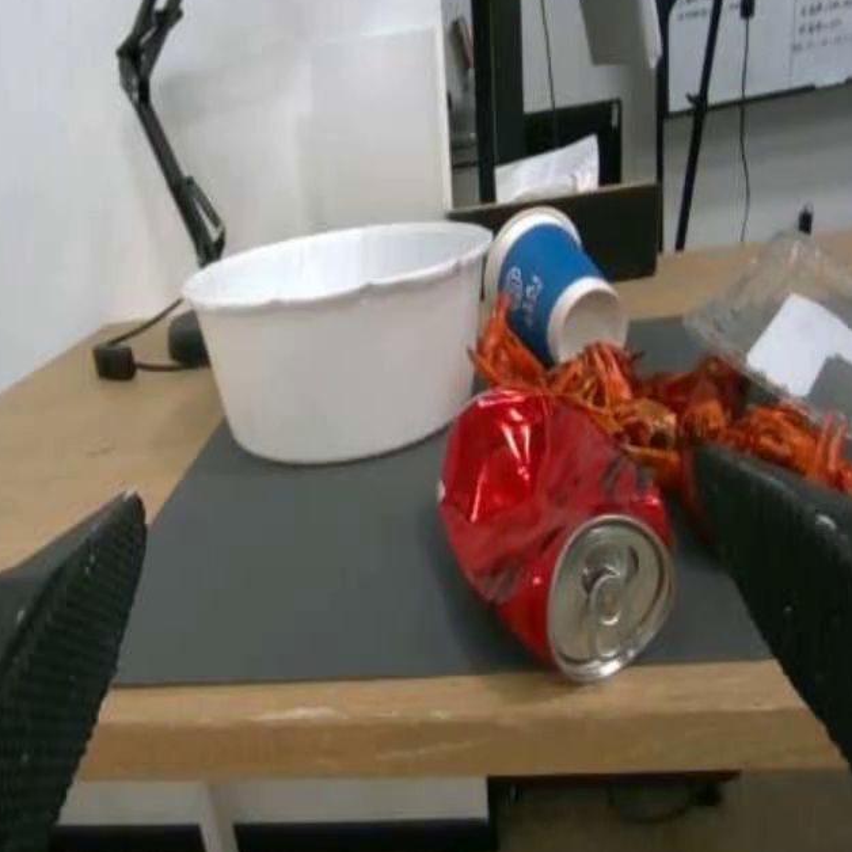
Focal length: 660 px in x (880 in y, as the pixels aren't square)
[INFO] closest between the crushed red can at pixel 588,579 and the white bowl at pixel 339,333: The crushed red can.
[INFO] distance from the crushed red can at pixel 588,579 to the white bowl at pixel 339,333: 20.1 cm.
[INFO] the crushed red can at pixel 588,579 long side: 12.4 cm.
